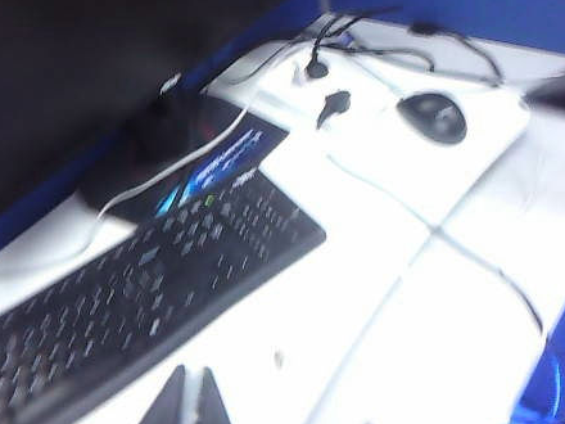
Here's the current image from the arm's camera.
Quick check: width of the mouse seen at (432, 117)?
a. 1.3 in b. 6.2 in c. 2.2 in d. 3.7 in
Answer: c
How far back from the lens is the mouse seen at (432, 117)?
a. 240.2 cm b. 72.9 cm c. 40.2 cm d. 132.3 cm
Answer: b
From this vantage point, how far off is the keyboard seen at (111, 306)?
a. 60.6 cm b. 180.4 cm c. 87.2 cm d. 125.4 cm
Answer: a
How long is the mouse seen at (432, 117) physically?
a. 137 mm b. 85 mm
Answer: b
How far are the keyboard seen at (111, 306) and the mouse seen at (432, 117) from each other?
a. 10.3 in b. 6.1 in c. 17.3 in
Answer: c
